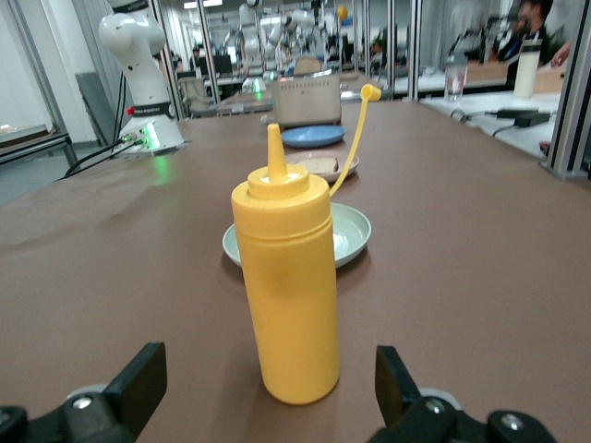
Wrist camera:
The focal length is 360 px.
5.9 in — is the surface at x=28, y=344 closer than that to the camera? no
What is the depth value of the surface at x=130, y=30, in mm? Looks like 980 mm.
